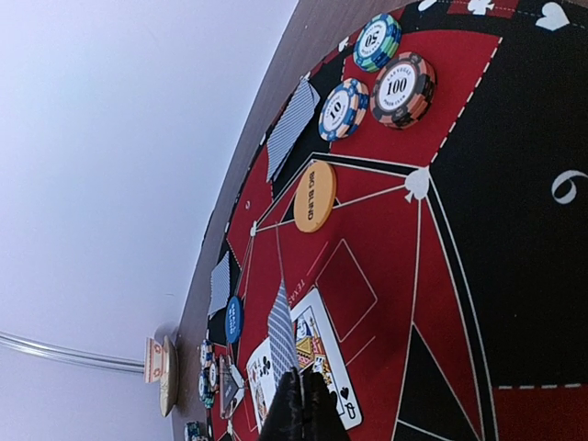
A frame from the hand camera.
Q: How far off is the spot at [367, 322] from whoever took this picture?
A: 5.5 in.
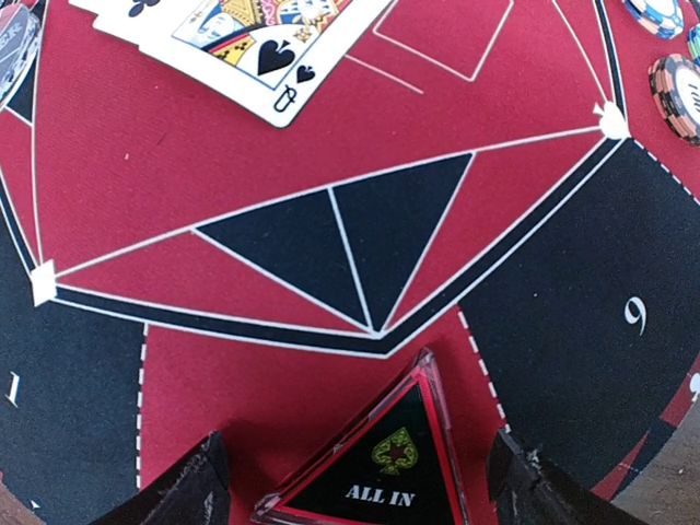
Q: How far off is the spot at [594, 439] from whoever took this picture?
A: 3.8 in.
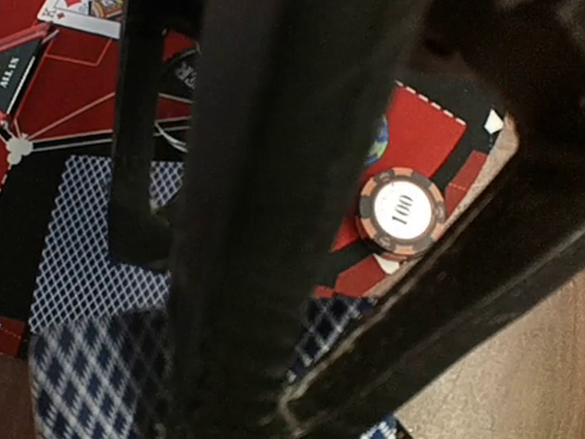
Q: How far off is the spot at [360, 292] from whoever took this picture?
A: 7.8 in.
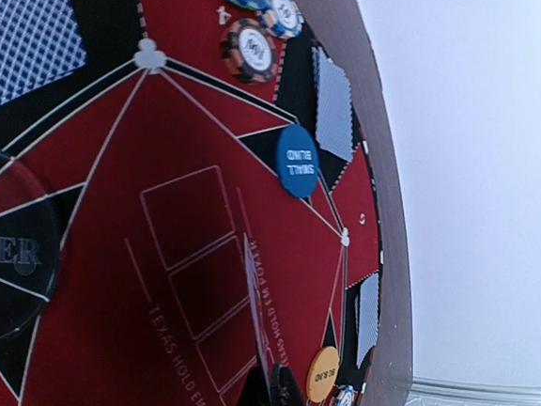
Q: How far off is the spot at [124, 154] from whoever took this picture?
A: 4.5 in.
